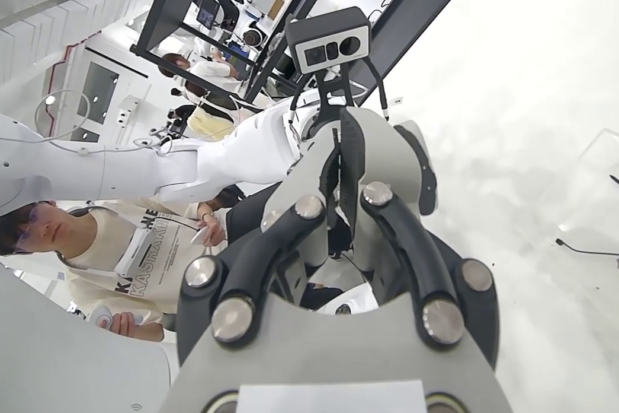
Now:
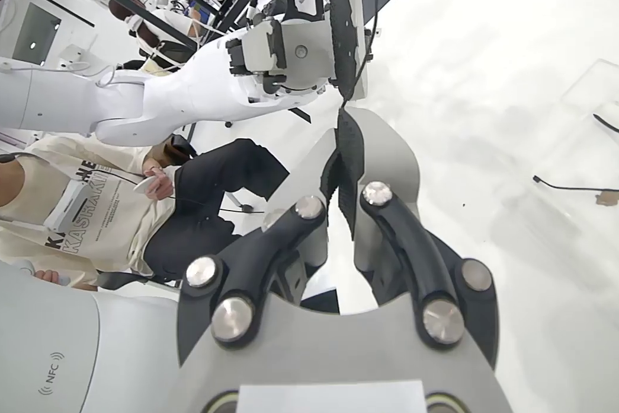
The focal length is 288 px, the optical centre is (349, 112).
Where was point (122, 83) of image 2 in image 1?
[179, 152]
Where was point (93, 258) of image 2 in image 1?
[157, 300]
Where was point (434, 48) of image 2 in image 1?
[454, 100]
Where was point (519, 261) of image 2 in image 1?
[547, 325]
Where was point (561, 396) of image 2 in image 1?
out of view
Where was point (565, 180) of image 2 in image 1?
[587, 243]
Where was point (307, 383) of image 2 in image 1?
on the gripper
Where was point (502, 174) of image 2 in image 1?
[526, 234]
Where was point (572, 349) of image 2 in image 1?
[596, 411]
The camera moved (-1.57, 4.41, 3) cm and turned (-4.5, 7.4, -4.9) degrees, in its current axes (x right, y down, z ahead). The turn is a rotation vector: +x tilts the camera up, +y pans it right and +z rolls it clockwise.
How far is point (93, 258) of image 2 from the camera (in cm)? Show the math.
Match in image 1: (157, 300)
Lens distortion: too large to triangulate
Estimated depth ≈ 68.5 cm
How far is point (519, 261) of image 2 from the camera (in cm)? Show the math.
Match in image 1: (547, 325)
Lens distortion: too large to triangulate
Estimated depth ≈ 19.7 cm
